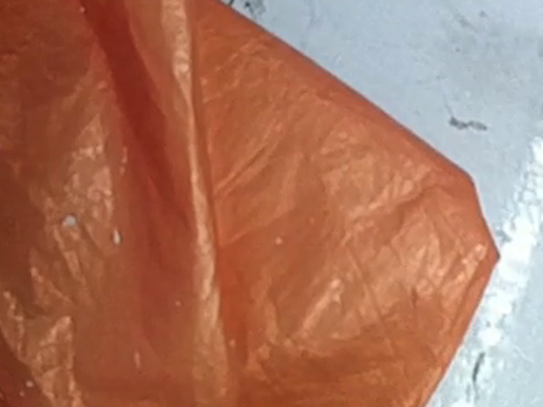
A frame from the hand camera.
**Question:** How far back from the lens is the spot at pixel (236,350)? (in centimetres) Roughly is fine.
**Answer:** That's 9 centimetres.

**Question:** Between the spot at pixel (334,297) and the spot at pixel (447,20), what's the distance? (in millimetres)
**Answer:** Around 61 millimetres.

